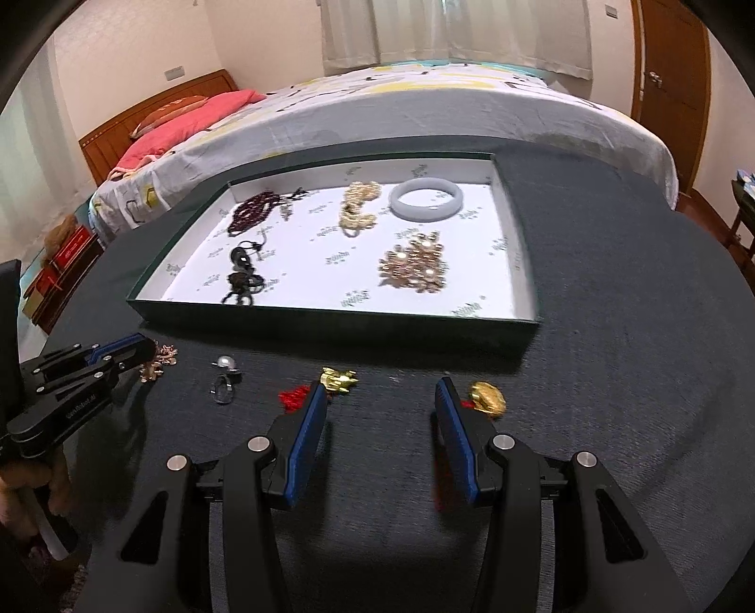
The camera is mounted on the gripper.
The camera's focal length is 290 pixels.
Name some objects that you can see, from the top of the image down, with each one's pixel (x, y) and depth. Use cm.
1. bed: [412, 99], 39.3 cm
2. white jade bangle: [444, 210], 22.6 cm
3. pearl bracelet: [350, 217], 24.2 cm
4. black bead pendant: [239, 257], 22.6 cm
5. white jewelry tray: [307, 262], 22.1 cm
6. rose gold brooch: [419, 266], 18.2 cm
7. silver pearl ring: [225, 361], 15.8 cm
8. gold frog charm: [334, 381], 15.0 cm
9. gold frog charm: [487, 399], 12.7 cm

